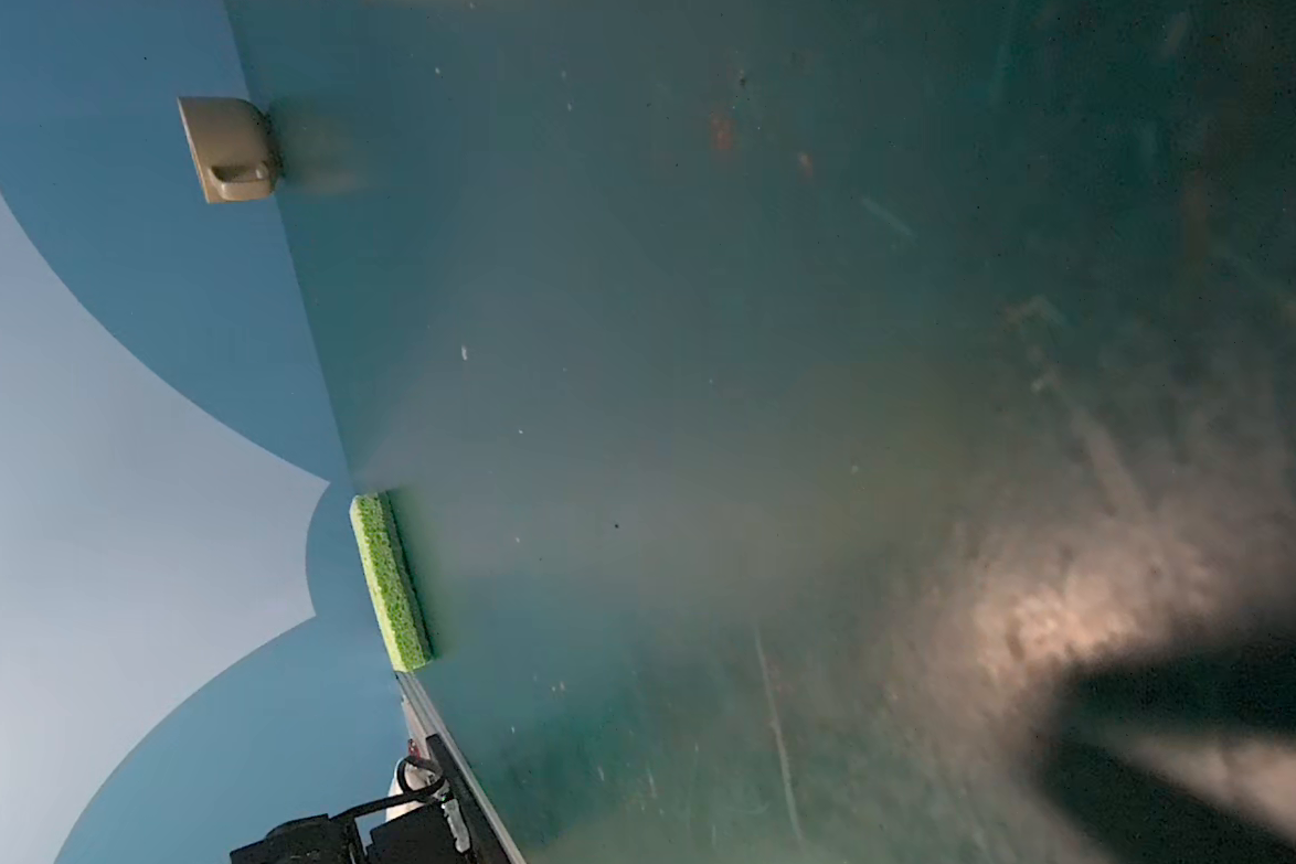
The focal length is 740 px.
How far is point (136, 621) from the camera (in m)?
0.681
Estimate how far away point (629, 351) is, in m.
0.153
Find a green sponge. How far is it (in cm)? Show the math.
Pixel: (390, 586)
Edges: (365, 495), (414, 670)
Apparent size = sqrt((414 - 365)**2 + (670 - 495)**2) = 182 px
True size ~ 11.6 cm
Depth = focal length * true size / apparent size = 740 * 11.6 / 182 = 47.2 cm
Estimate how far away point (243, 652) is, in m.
0.727
